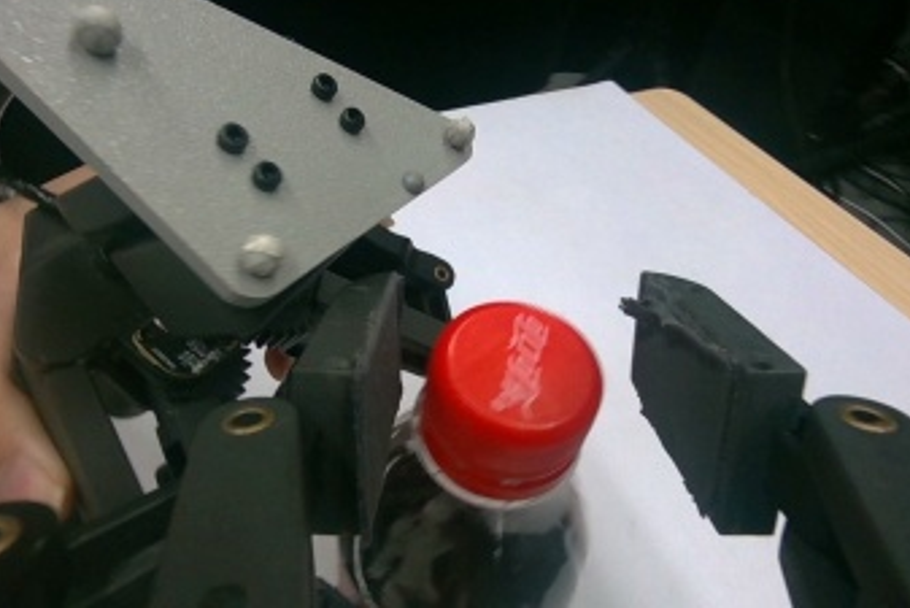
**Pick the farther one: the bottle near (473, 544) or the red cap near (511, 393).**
bottle

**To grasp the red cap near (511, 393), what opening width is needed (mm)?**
28

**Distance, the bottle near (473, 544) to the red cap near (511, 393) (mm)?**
47

